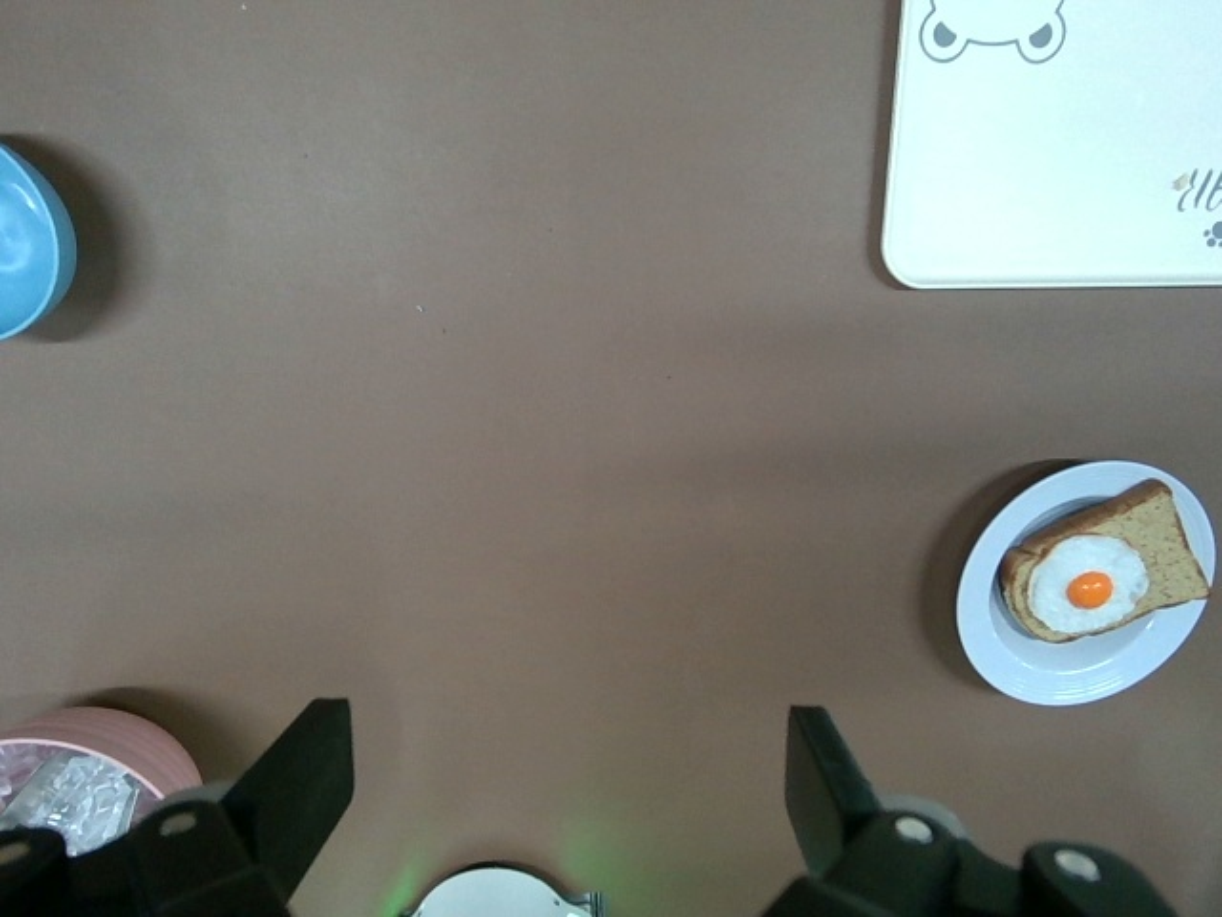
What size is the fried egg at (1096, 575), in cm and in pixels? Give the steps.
True size: about 9.0 cm
Endpoints: (1047, 625), (1128, 544)
Size in the image = sqrt((1128 - 1047)^2 + (625 - 544)^2) = 115 px
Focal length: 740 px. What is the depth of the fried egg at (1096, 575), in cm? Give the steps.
Distance = focal length * true size / size in the image = 740 * 9.0 / 115 = 57.9 cm
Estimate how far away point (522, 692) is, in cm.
63.0
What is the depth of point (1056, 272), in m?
0.561
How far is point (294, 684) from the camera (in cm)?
61.2
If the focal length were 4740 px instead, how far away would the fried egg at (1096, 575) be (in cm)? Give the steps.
Distance = focal length * true size / size in the image = 4740 * 9.0 / 115 = 371.0 cm
